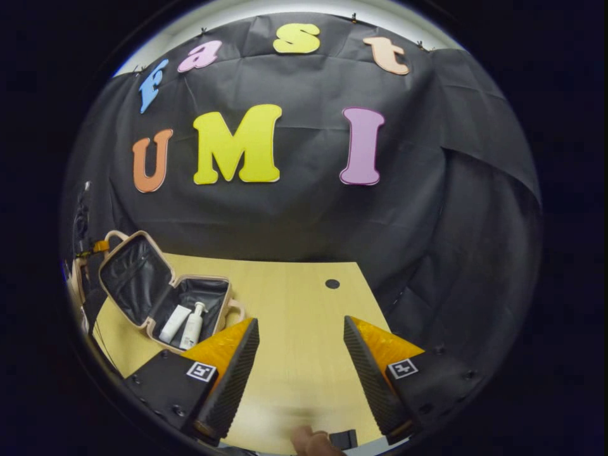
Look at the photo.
distance camera to point <462, 159>	69 centimeters
which farther point <299, 235> vs point <272, 155>	Point <299, 235>
camera range to point <327, 373>	39 centimeters
point <241, 242> z distance from camera	84 centimeters
spatial distance point <241, 242> to point <299, 235>	25 centimeters
camera-to-point <268, 277> distance	79 centimeters
point <322, 287> distance from viewpoint	75 centimeters
